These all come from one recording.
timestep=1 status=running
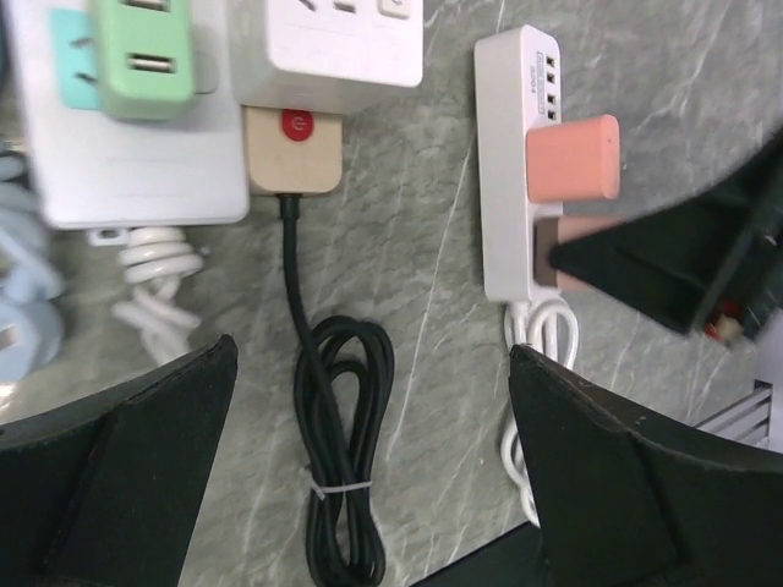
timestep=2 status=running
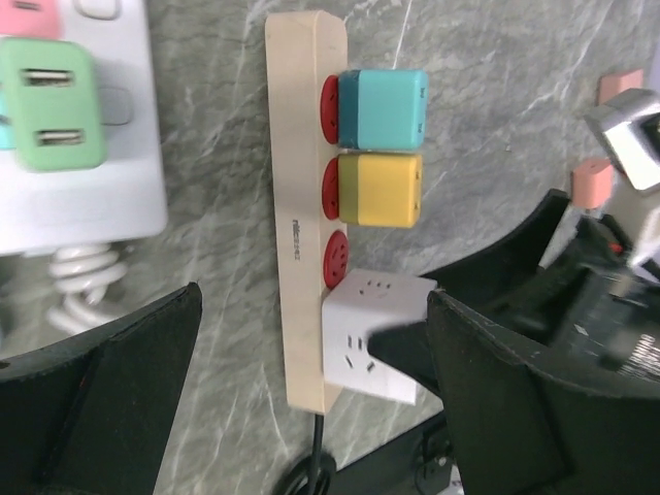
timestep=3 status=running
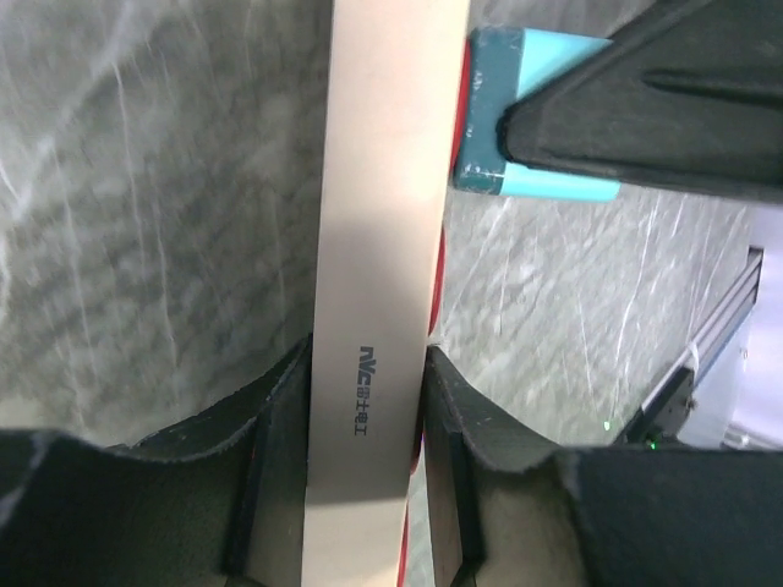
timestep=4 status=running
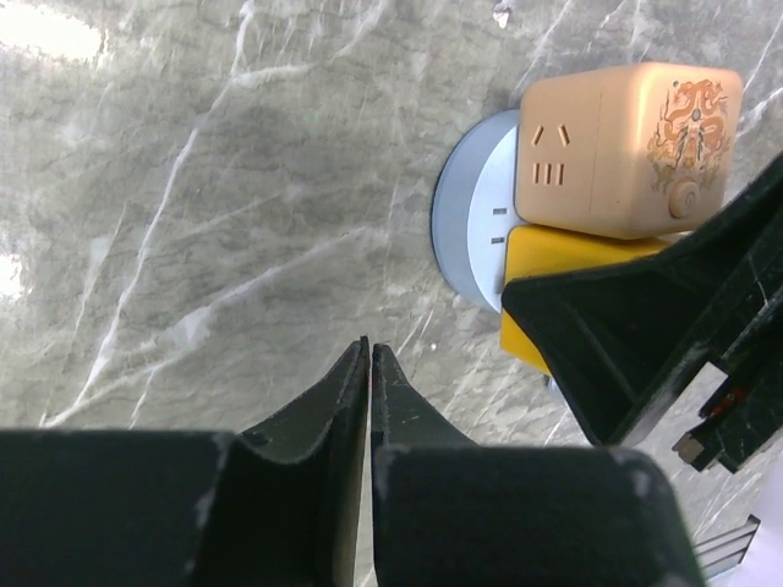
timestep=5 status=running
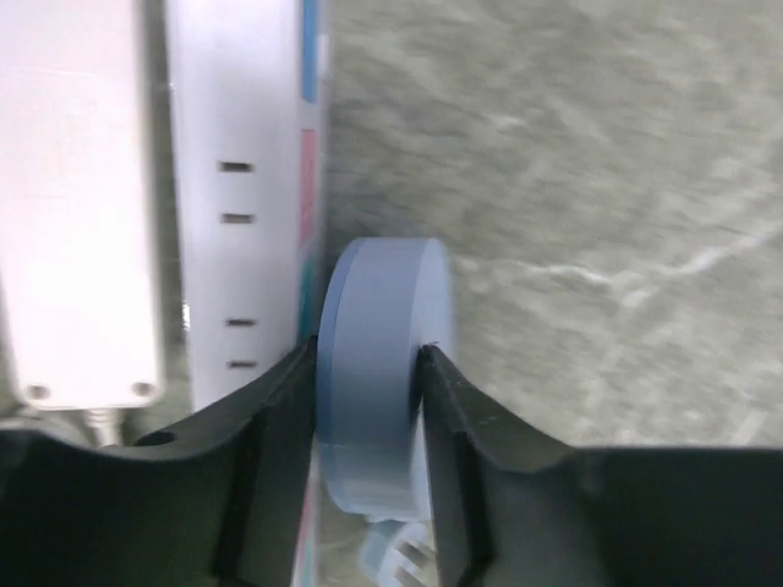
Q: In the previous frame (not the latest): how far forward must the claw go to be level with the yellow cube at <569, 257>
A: 4.5 centimetres
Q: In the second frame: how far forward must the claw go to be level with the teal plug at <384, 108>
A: 10.3 centimetres
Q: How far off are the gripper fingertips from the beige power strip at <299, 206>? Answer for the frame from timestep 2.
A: 8.9 centimetres
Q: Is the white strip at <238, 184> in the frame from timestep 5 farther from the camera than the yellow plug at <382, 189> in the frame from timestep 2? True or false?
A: false
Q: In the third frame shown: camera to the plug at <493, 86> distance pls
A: 11.6 centimetres
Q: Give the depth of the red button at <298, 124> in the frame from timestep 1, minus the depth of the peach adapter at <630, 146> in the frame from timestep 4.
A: 6.7 centimetres
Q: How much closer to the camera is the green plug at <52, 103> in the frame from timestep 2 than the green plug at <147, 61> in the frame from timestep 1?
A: 2.0 centimetres
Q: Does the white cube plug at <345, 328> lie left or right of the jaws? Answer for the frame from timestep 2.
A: right
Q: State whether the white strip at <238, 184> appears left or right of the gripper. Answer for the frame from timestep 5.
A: left
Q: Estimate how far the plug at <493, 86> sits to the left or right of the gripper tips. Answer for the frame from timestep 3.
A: 3.1 centimetres to the right
